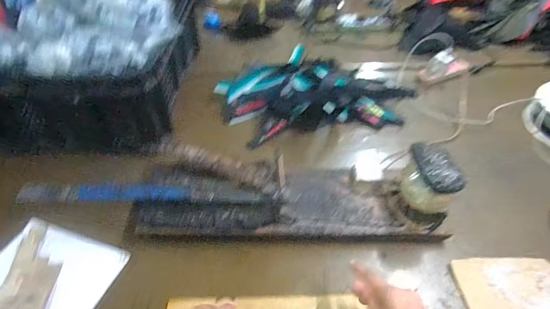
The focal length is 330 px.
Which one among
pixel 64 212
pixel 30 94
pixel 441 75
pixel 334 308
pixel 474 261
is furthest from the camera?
pixel 441 75

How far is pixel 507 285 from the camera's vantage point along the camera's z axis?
48.6 centimetres

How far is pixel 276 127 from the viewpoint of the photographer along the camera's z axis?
77.0cm

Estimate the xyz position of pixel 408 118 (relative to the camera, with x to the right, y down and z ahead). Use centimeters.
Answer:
(32.2, -8.4, 82.0)

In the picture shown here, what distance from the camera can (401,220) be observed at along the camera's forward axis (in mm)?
539

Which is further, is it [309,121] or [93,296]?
[309,121]

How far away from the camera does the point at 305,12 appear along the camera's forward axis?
133.5 centimetres

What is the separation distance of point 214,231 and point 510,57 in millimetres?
1033

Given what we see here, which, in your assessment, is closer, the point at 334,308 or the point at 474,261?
the point at 334,308

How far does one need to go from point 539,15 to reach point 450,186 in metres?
0.98

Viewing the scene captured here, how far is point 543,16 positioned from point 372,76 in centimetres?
64.4

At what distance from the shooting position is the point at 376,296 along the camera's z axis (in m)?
0.37

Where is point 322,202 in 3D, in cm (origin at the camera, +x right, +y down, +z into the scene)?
(8.1, 8.6, 57.3)

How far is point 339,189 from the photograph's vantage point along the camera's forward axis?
0.60 m

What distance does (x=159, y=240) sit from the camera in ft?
1.70

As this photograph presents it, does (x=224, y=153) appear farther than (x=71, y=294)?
Yes

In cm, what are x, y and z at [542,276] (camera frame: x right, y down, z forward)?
(39.8, 18.3, 49.6)

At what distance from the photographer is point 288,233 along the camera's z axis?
20.79 inches

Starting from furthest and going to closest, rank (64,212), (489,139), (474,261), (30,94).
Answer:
(489,139) → (30,94) → (64,212) → (474,261)

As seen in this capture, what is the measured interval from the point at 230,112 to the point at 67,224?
0.43 metres

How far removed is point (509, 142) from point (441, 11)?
632mm

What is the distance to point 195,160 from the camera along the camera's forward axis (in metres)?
0.58

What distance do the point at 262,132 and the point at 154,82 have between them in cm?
25.8
